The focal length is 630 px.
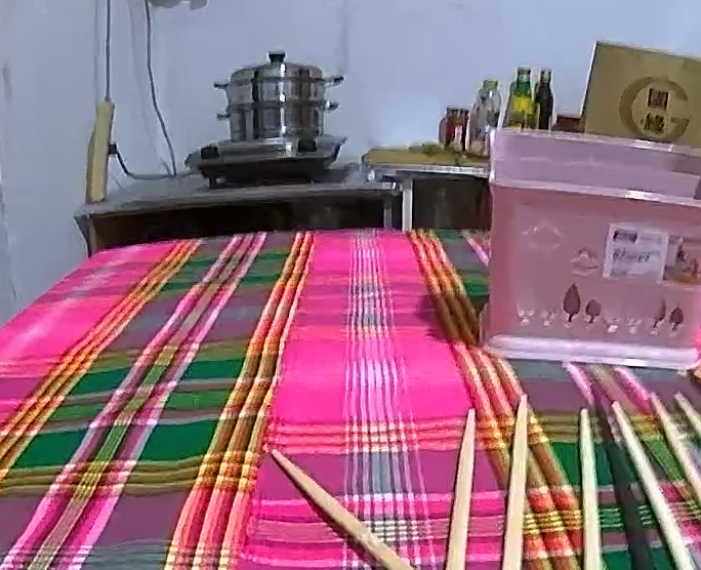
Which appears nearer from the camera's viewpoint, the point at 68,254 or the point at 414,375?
the point at 414,375

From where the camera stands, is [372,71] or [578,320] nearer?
[578,320]

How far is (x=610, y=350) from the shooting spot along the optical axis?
1.224ft

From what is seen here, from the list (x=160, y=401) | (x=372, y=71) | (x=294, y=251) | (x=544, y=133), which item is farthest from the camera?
(x=372, y=71)

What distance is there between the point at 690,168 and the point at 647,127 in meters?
0.97

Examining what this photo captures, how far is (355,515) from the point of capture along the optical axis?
237mm

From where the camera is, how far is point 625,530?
0.21 metres

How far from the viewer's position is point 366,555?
0.697ft

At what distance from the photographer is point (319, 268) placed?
60.1 cm

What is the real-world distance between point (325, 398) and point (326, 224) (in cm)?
111.4

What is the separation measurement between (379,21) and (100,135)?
0.80m

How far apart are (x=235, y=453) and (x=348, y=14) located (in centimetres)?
163.7

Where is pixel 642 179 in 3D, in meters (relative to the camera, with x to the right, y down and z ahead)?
(0.187, -0.078, 0.386)

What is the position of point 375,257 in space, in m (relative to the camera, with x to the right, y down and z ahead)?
(0.025, -0.027, 0.639)

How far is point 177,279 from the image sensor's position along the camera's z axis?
0.60 m

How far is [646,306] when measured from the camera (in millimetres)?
365

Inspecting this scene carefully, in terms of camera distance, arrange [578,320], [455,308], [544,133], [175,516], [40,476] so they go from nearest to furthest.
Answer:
[175,516]
[40,476]
[578,320]
[544,133]
[455,308]

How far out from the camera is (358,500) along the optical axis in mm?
246

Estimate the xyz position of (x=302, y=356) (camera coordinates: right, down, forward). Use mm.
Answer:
(-30, 44, 394)

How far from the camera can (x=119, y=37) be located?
1465 mm

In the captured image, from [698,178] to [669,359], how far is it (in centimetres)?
12.7

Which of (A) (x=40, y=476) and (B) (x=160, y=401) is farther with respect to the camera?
(B) (x=160, y=401)

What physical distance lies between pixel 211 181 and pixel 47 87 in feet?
1.47
